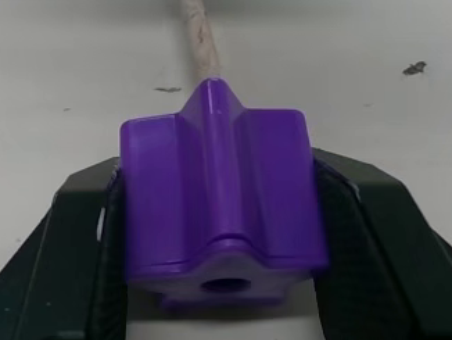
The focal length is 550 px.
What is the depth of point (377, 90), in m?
0.124
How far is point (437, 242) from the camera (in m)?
0.066
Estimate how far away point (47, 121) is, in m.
0.112
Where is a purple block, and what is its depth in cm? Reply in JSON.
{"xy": [222, 211], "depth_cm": 7.2}
